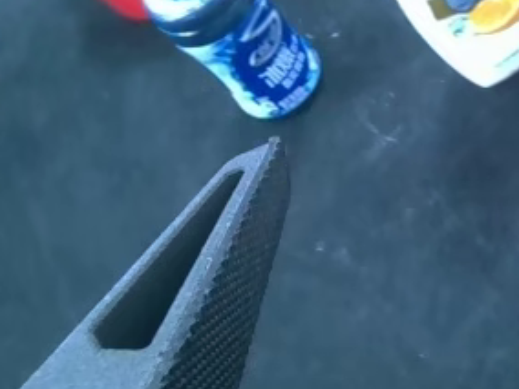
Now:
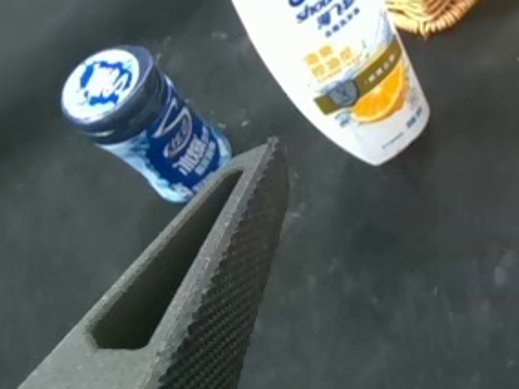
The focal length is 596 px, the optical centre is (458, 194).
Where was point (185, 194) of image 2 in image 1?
[270, 111]
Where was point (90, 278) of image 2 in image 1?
[171, 195]
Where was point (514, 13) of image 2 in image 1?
out of view
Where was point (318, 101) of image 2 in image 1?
[432, 3]
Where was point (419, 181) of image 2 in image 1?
out of view
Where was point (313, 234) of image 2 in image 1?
[411, 161]
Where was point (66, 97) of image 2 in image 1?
out of view
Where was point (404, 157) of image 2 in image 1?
out of view
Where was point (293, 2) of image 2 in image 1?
out of view
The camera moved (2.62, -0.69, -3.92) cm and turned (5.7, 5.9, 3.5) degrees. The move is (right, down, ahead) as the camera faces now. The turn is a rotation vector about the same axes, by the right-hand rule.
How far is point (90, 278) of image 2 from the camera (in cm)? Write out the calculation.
Match in image 1: (171, 195)
Lens distortion: small
Without the rotation = (171, 195) rotated by (-5.7, -5.9, -3.5) degrees = (91, 277)
Disparity in x = 91 - 90 = 1 px, too small to triangulate
Depth by eye ≈ 32.9 cm
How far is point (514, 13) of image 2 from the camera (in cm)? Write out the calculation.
Match in image 1: out of view, so can't triangulate
Depth by eye ≈ 35.4 cm
